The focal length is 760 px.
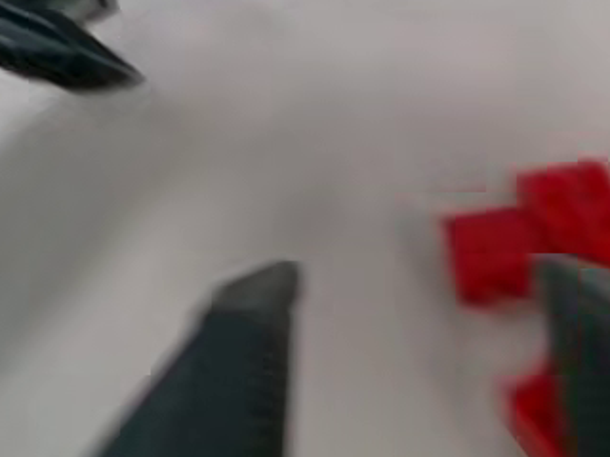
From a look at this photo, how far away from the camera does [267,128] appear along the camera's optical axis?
32.9 cm

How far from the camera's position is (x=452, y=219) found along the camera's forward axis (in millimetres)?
250

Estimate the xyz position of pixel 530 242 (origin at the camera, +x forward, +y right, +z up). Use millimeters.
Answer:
(231, 71, -4)

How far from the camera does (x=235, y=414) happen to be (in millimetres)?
70

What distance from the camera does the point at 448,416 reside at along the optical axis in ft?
0.69

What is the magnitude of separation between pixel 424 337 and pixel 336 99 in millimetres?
137

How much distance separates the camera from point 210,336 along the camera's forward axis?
0.08 metres

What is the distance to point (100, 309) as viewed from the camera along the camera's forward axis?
0.28m

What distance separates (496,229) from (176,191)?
14.0 cm

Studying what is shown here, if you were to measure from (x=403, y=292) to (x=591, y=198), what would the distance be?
68mm

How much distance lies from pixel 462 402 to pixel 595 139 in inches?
4.59

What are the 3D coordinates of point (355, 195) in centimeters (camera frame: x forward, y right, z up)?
(28.5, 2.0, 1.3)

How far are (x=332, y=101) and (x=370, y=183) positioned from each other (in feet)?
0.19

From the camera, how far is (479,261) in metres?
0.23

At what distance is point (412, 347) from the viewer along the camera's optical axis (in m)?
0.23

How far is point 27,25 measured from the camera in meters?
0.28

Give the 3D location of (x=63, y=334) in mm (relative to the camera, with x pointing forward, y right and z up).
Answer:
(281, -86, -38)
